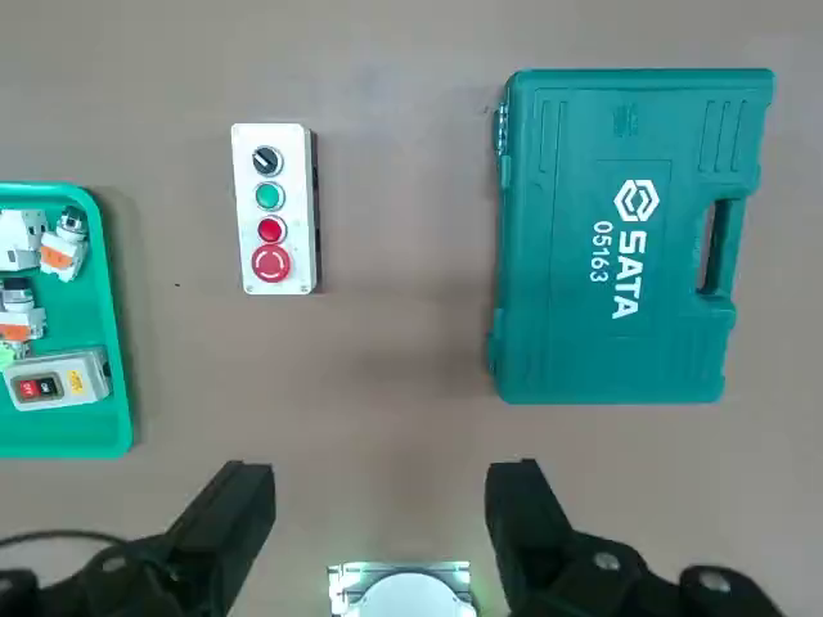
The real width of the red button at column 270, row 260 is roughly 3.6 centimeters.
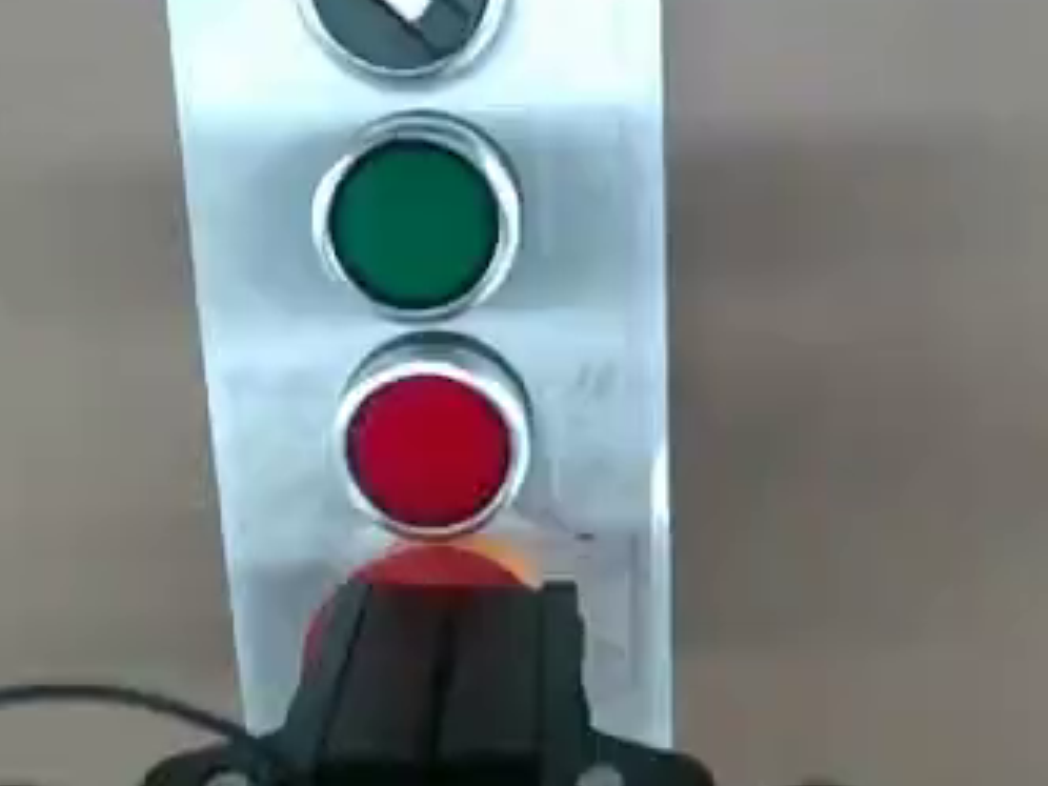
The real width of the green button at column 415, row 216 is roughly 2.4 centimeters.
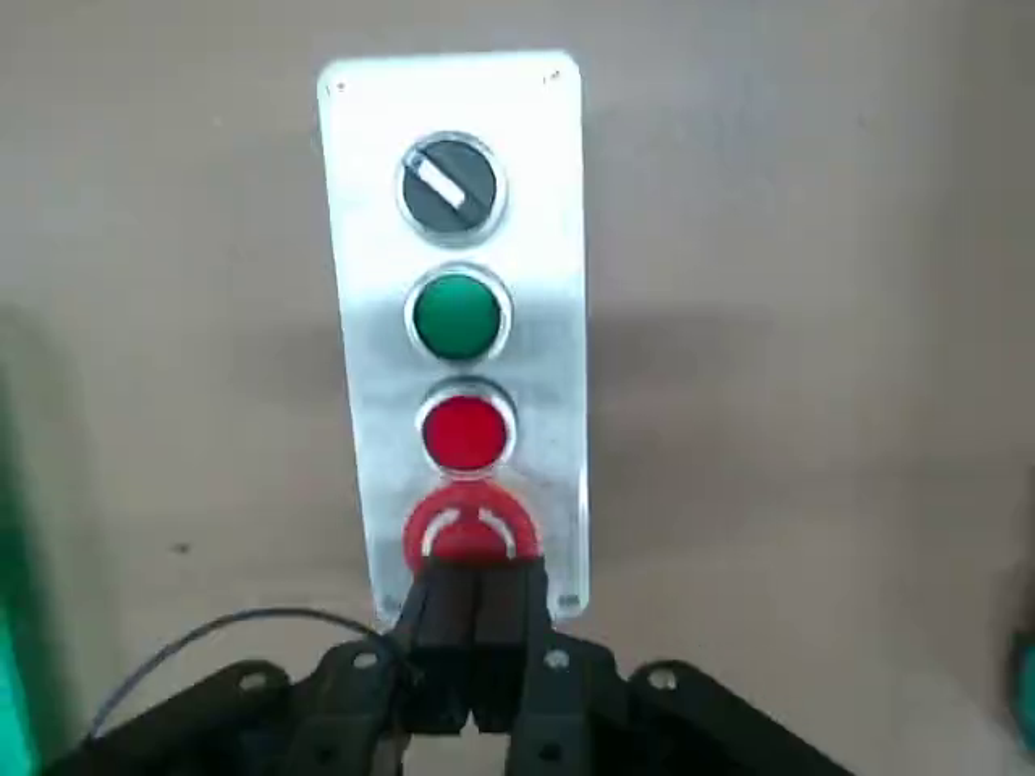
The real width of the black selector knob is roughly 2.5 centimeters.
